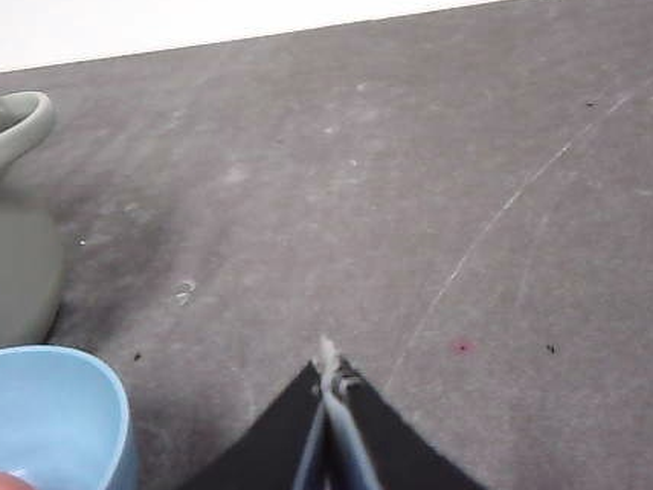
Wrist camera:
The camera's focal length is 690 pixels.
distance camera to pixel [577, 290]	32.5 centimeters
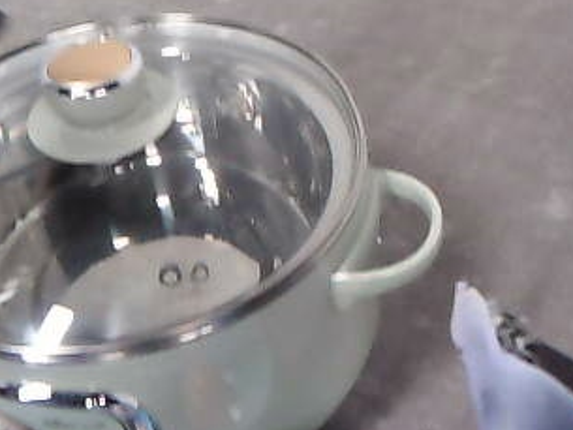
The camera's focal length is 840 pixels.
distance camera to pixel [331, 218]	36.9 centimeters
